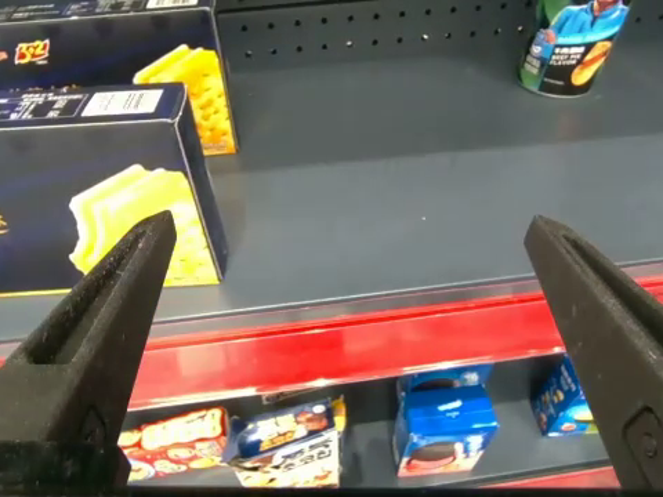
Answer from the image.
### For my depth test, please say which of pixel 586,358 and pixel 445,311 is the farther object.
pixel 445,311

### camera distance: pixel 35,279 less than the dark cracker boxes at 37,193?
no

### Looking at this photo, is pixel 587,32 farther from the camera than pixel 131,254?
yes

### Could you estimate how far pixel 120,271 is from the camera, in cm?
~9.6 centimeters

### How far does the camera sit from pixel 496,116, in cm?
~36.7 centimeters

